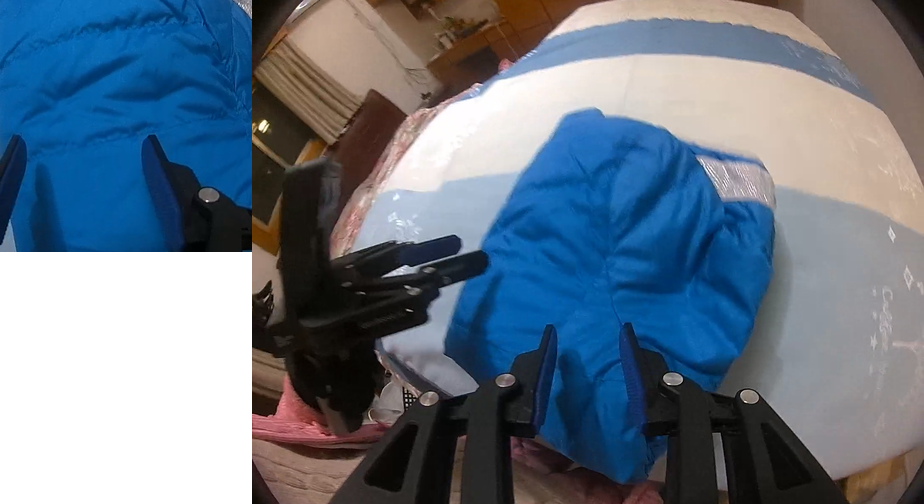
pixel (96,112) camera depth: 5.2 inches
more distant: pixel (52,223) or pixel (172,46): pixel (172,46)
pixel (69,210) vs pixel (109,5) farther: pixel (109,5)
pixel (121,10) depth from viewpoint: 5.6 inches
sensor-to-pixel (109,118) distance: 5.2 inches
